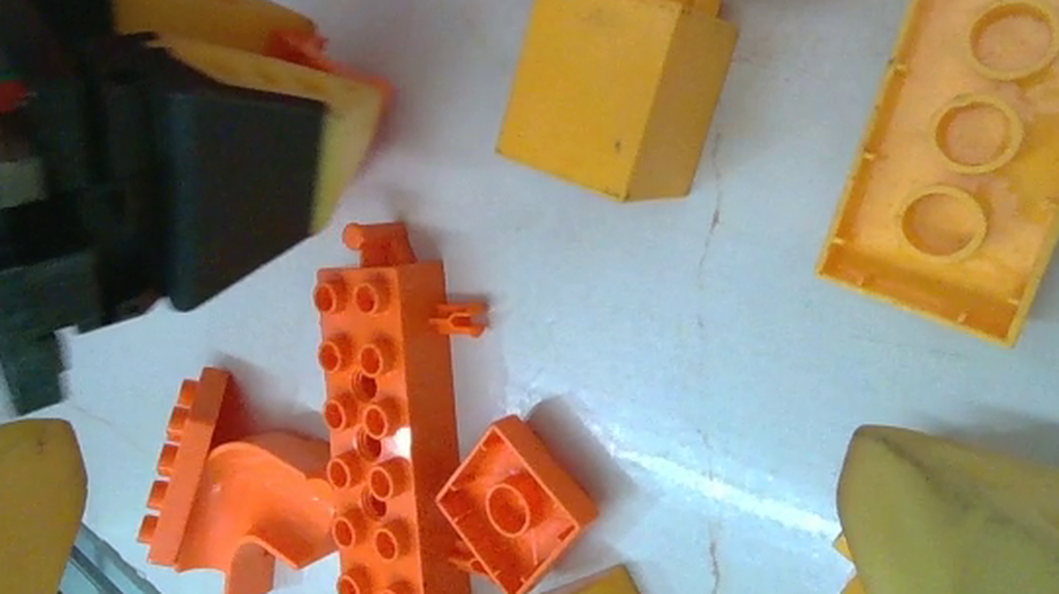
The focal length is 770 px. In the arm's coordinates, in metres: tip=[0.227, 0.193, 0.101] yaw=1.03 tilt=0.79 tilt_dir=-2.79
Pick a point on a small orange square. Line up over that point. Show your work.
Small orange square: pixel (510, 501)
Going straight down, the gripper lands at: (723, 341)
Error right in the picture ≈ -0.050 m
Error up in the picture ≈ -0.045 m
Picture right, in the arm's axes = (cos(yaw), sin(yaw)) = (cos(1.03), sin(1.03)) = (0.515, 0.857)
Picture up, in the arm's axes = (-sin(yaw), cos(yaw)) = (-0.857, 0.515)
Move = error right × picture right + error up × picture up = -0.050 × (0.515, 0.857) + (-0.045) × (-0.857, 0.515) = (0.013, -0.066) m
New position = tip + move = (0.227, 0.193) + (0.013, -0.066) = (0.240, 0.127) m
Distance to move = √(0.013² + (-0.066)²) = 0.067 m
Lined up before moving (within 0.02 m)? 0.067 ≥ 0.02, so no
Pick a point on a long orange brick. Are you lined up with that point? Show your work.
Long orange brick: pixel (397, 438)
Going straight down, the gripper lands at: (723, 341)
Error right in the picture ≈ -0.079 m
Error up in the picture ≈ -0.032 m
Picture right, in the arm's axes = (cos(yaw), sin(yaw)) = (cos(1.03), sin(1.03)) = (0.515, 0.857)
Picture up, in the arm's axes = (-sin(yaw), cos(yaw)) = (-0.857, 0.515)
Move = error right × picture right + error up × picture up = -0.079 × (0.515, 0.857) + (-0.032) × (-0.857, 0.515) = (-0.013, -0.084) m
New position = tip + move = (0.227, 0.193) + (-0.013, -0.084) = (0.214, 0.109) m
Distance to move = √((-0.013)² + (-0.084)²) = 0.085 m
Lined up (within 0.02 m)? 0.085 ≥ 0.02, so no
